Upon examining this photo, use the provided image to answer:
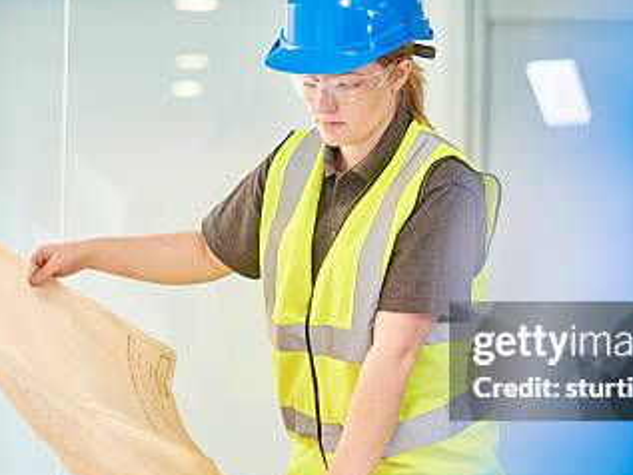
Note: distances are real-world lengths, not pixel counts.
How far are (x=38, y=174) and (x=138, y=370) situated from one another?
996 mm

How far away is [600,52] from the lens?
3.14m

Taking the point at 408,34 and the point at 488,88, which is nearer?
the point at 408,34

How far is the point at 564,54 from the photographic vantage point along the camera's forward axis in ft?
10.3

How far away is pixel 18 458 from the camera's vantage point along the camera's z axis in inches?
129

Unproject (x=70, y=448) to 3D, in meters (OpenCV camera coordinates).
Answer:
(-0.30, 0.26, 2.05)

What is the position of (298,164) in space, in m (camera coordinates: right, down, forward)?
(-0.03, -0.11, 2.48)

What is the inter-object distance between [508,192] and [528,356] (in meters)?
0.31

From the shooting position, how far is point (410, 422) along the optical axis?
232cm

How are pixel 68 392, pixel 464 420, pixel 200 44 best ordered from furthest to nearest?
pixel 200 44 → pixel 464 420 → pixel 68 392

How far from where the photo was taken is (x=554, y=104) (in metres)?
3.14

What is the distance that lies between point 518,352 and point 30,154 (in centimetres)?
102

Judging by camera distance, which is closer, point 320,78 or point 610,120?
point 320,78

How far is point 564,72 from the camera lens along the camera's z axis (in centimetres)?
314

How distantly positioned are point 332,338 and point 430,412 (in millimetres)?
172

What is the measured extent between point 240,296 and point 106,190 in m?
0.34

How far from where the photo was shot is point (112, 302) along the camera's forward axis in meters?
3.19

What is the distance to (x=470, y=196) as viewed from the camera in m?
2.33

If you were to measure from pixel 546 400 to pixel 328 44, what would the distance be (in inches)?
41.2

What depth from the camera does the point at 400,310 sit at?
2.19 metres

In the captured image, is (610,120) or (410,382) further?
(610,120)

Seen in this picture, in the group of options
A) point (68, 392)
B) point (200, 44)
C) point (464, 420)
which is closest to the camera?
point (68, 392)

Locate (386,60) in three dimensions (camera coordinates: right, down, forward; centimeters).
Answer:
(10, -25, 235)
